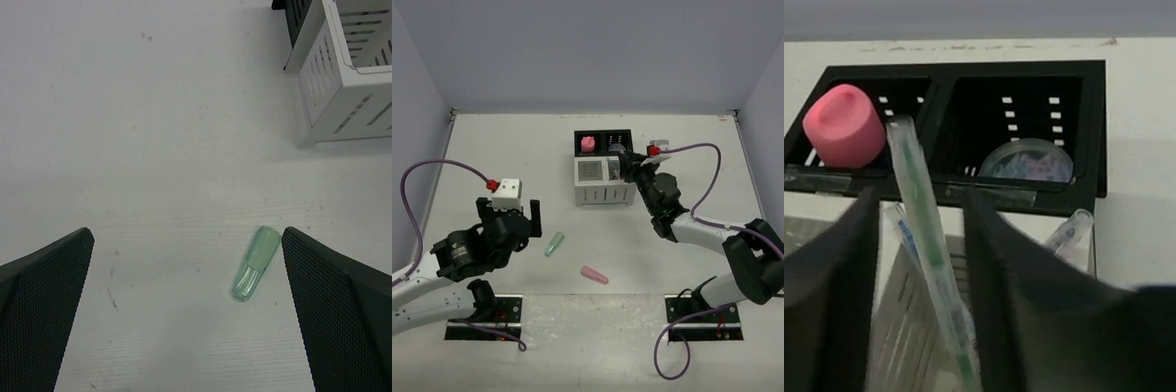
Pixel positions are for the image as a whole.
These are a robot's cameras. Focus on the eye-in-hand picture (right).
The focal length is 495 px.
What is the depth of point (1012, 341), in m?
0.07
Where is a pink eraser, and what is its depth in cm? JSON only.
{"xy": [843, 124], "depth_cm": 27.3}
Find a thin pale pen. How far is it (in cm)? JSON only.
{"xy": [918, 179], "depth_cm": 14.2}
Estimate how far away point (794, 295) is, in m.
0.07
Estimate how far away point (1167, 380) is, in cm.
3.2
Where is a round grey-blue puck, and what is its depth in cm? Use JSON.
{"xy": [1027, 162], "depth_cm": 31.8}
